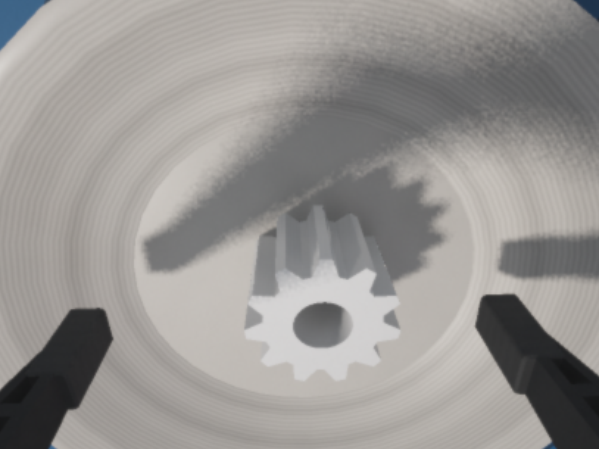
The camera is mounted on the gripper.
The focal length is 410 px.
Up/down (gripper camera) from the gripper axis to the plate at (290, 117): up
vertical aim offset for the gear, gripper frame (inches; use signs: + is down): -0.6
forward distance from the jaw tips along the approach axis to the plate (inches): 0.7
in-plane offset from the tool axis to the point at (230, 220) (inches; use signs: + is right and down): -0.6, -0.6
